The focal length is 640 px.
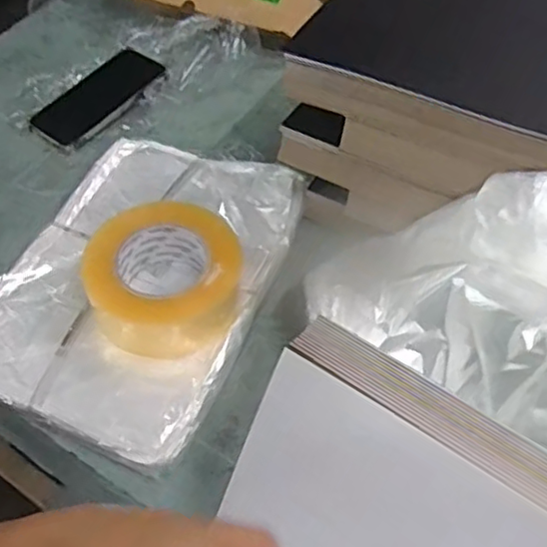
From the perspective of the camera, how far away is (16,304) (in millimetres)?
565

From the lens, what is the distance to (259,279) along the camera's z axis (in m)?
0.59

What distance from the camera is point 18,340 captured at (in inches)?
21.23

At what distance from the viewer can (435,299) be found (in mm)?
487

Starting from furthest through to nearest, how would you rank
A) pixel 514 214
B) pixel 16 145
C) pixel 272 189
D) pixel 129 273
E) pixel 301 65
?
pixel 16 145 → pixel 272 189 → pixel 129 273 → pixel 301 65 → pixel 514 214

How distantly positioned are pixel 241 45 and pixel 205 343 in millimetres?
424

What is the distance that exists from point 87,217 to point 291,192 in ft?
0.68

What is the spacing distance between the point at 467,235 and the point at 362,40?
1.064 feet

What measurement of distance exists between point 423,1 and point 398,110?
0.857 feet

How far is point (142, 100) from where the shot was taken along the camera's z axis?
2.553ft

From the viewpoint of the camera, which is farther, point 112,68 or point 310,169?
point 112,68

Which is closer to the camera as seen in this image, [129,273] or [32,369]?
[32,369]

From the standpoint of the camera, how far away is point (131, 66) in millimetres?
803

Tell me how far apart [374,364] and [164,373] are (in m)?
0.23

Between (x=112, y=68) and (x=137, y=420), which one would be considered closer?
(x=137, y=420)

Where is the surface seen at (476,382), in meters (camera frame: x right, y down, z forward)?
(0.150, 0.082, 0.491)

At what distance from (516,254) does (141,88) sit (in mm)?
502

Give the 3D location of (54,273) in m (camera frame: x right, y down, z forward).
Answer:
(-0.208, -0.001, 0.593)

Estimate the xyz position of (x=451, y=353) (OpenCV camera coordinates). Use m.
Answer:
(0.133, 0.061, 0.497)

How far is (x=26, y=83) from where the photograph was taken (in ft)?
2.68

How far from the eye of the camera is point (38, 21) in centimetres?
92.0

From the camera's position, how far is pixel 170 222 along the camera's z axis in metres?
0.56

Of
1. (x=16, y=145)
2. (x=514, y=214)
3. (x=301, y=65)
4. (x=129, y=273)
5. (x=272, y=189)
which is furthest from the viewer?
(x=16, y=145)
